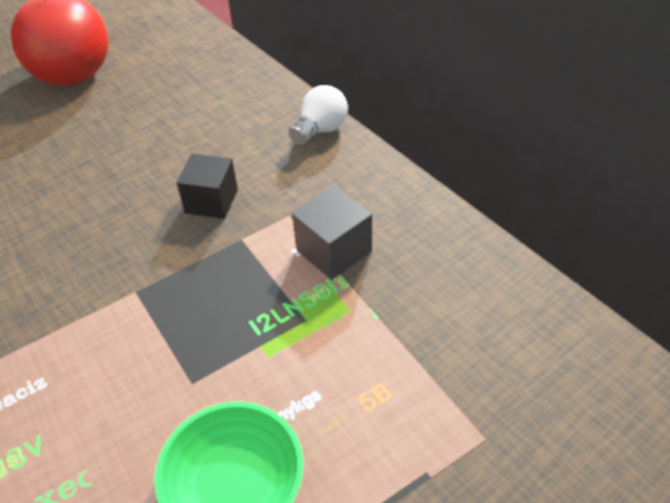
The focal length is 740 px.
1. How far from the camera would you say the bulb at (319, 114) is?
The camera is 56 cm from the bulb at (319, 114).
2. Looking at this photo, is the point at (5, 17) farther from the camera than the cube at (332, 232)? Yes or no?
Yes.
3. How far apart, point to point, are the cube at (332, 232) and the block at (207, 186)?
~10 cm
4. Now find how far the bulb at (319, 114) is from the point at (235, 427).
26 cm
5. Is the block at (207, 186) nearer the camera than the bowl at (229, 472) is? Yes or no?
No.
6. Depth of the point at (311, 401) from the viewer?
Estimated at 43 cm.
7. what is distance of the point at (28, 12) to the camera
60 cm from the camera.
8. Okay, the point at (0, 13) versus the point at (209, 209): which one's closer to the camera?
Closer: the point at (209, 209)
